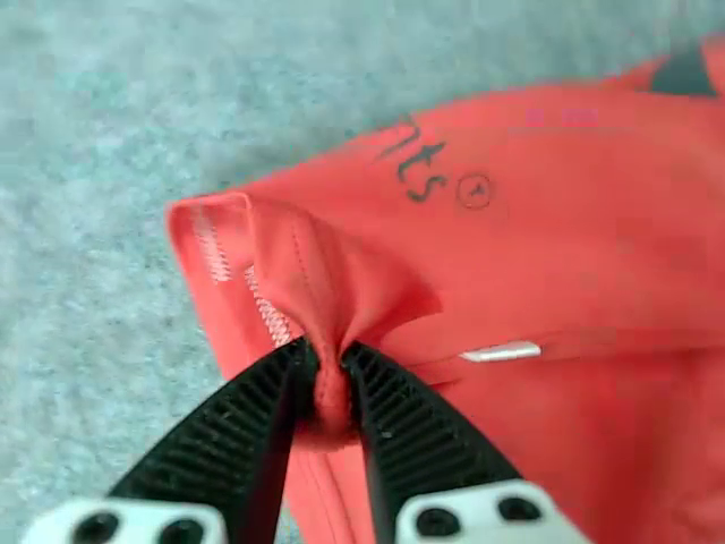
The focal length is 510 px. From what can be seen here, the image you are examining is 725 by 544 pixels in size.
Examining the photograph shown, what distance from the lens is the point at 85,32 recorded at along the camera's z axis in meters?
0.179

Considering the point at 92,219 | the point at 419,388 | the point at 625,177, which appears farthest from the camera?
the point at 92,219

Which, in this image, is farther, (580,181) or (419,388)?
(580,181)

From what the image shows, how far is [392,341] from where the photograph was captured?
14.9 centimetres

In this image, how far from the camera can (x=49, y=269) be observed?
0.618 ft

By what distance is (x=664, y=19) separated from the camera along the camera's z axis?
0.172 meters

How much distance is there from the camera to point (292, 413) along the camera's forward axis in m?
0.117

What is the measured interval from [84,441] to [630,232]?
0.667 ft

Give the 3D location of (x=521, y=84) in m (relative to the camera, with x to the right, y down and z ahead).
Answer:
(0.059, -0.062, 0.178)

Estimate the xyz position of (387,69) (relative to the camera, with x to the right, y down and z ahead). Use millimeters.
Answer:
(14, -68, 181)

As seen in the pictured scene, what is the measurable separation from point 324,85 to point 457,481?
14.2 centimetres

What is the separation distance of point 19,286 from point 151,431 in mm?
72

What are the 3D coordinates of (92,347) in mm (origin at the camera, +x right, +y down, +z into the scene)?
(-95, 30, 192)

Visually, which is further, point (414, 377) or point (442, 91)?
point (442, 91)

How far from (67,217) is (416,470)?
6.25 inches

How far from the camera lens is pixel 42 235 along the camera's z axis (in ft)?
0.614

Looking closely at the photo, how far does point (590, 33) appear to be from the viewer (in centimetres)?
17.4

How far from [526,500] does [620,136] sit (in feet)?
0.386

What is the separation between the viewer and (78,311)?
19.0 centimetres

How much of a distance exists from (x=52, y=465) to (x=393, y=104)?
0.187m

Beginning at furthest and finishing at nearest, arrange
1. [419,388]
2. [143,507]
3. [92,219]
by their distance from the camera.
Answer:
1. [92,219]
2. [419,388]
3. [143,507]

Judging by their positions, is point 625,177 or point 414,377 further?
point 625,177

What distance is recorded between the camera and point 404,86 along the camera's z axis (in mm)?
181
